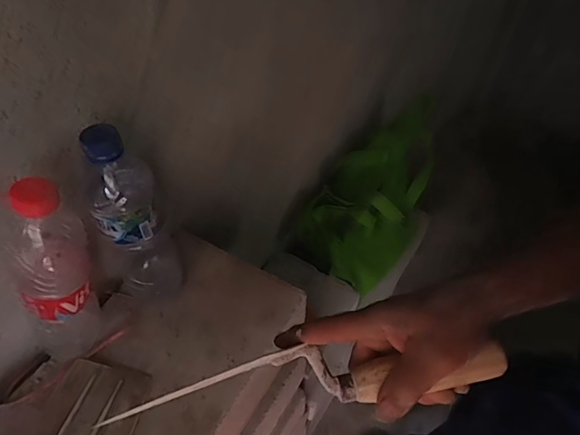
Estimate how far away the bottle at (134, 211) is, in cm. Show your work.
Edges: (98, 122), (153, 298)
Actual size ≈ 18.7 cm
Size in the image = √((153 − 98)² + (298 − 122)²) = 184 px
Focal length ≈ 430 px
Distance = focal length × actual size / size in the image = 430 × 18.7 / 184 = 43.7 cm
